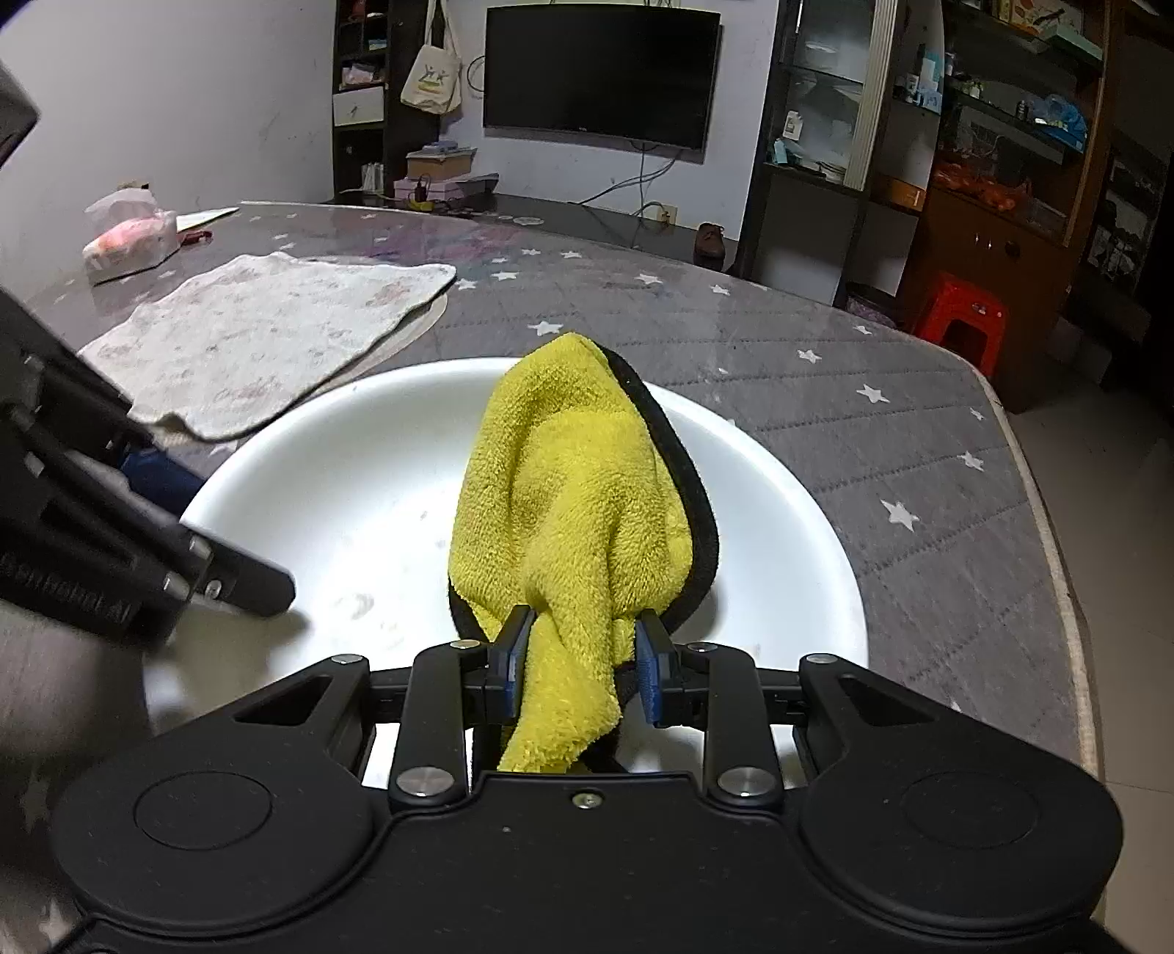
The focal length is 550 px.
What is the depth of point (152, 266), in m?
0.483
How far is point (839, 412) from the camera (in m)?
0.324
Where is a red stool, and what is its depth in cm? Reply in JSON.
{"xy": [952, 303], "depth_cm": 150.2}
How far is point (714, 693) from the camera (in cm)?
7.8
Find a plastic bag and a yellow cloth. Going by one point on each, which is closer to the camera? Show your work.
Plastic bag: pixel (152, 233), depth ≈ 46.3 cm
Yellow cloth: pixel (572, 525), depth ≈ 13.7 cm
Comparison: 13.7 < 46.3
Closer to the camera: yellow cloth
